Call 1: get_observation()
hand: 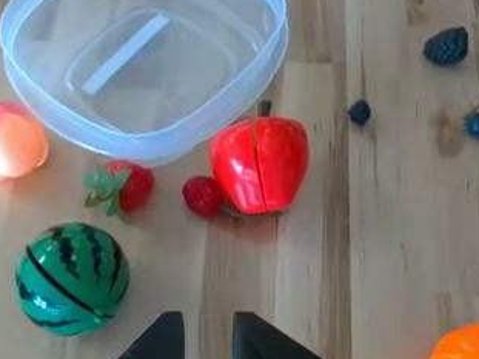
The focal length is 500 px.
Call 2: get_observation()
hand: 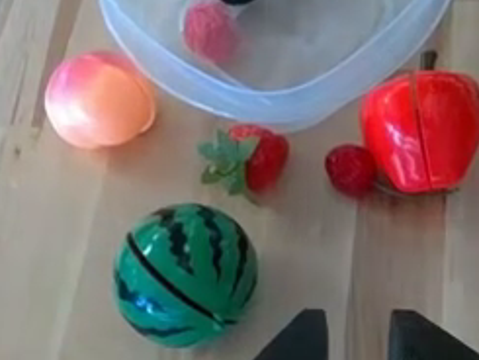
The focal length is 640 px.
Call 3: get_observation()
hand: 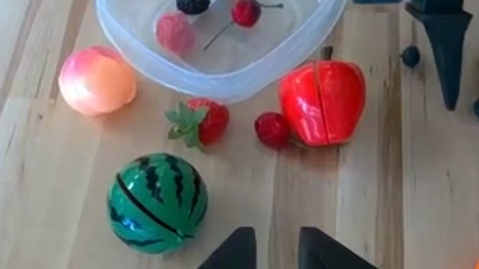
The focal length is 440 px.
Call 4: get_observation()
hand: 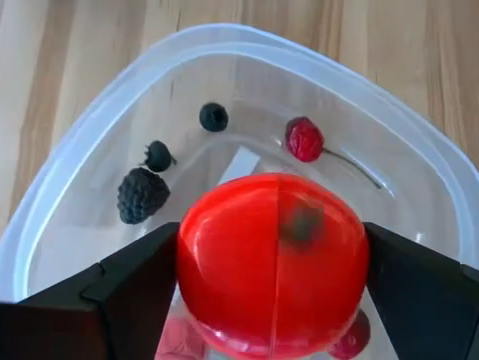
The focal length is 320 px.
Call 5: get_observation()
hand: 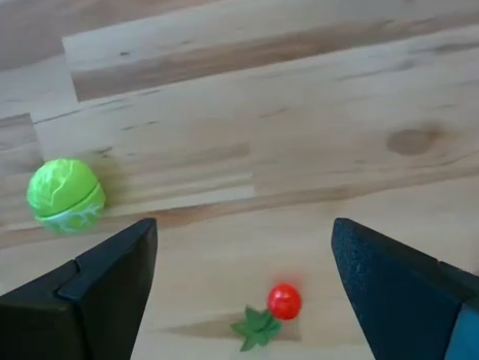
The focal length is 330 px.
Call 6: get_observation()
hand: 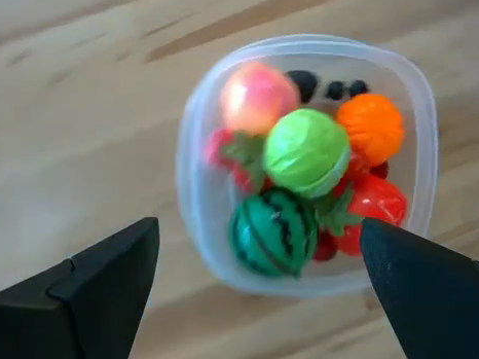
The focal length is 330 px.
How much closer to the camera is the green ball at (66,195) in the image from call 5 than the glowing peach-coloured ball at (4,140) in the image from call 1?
9.5 cm
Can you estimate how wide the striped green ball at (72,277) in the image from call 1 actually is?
5.8 cm
